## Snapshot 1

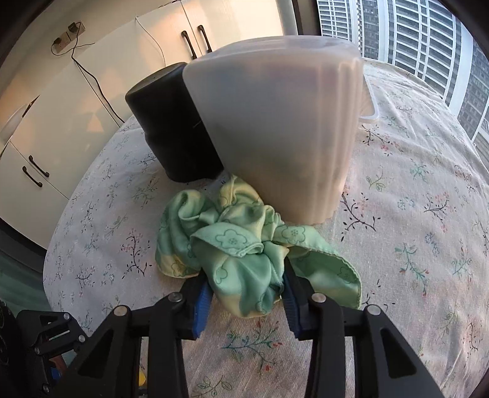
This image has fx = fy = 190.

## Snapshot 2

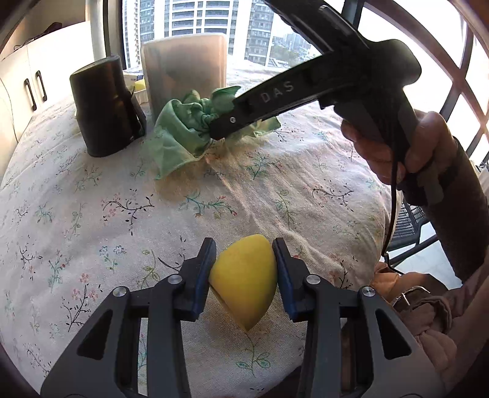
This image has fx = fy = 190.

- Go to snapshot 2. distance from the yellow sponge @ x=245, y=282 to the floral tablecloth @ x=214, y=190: 0.101 m
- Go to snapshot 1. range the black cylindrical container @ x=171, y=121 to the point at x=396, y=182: 0.223 m
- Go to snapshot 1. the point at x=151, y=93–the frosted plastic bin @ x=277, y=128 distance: 0.113 m
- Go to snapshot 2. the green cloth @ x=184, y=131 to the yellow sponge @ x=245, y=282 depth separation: 0.073 m
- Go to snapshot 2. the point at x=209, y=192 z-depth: 0.171 m
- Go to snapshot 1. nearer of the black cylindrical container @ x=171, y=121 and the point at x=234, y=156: The point at x=234, y=156
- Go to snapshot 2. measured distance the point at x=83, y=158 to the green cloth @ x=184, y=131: 0.163 m
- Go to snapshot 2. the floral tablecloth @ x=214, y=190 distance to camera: 0.173 m
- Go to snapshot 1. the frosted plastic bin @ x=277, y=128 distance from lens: 0.092 m
